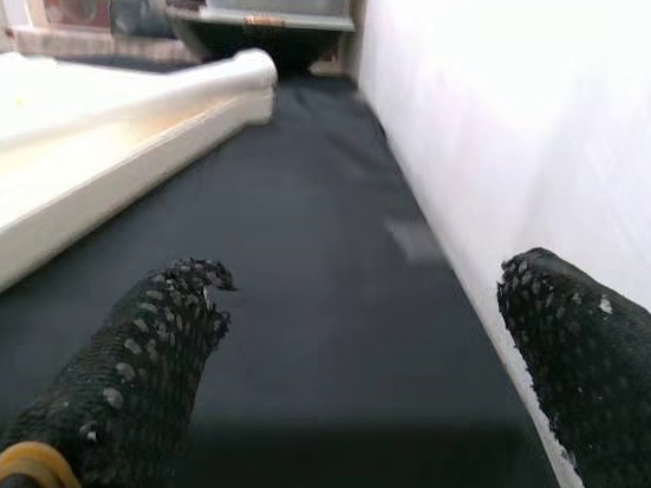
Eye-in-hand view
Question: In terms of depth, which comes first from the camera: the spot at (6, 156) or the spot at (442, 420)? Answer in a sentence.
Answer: The spot at (442, 420) is nearer the lens.

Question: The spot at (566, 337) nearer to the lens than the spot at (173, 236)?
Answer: yes

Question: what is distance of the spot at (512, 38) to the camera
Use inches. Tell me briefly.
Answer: Depth: 11.8 inches.

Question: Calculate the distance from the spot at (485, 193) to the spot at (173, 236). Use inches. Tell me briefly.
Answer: Approximately 8.7 inches.

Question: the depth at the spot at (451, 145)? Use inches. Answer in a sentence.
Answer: It's about 15.2 inches away.

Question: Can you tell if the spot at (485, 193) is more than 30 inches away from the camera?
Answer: no

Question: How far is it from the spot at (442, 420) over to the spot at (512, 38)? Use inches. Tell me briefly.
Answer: Roughly 9.2 inches.

